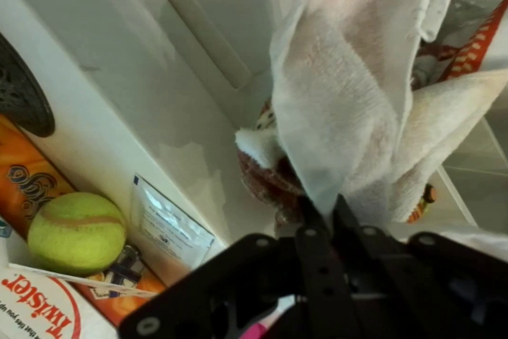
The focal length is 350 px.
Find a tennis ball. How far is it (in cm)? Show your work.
Position in the image: (77, 233)
Edge pixels: (68, 274), (86, 192)
Apparent size = √((86 − 68)² + (274 − 192)²) = 84 px
True size ≈ 5.6 cm
Depth = focal length × true size / apparent size = 350 × 5.6 / 84 = 23.3 cm
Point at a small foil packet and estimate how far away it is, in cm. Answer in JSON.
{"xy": [169, 225], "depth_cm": 23.0}
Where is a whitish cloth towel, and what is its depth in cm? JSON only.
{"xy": [348, 107], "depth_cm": 13.8}
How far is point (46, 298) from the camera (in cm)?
25.8
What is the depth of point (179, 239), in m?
0.234
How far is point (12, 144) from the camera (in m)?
0.273
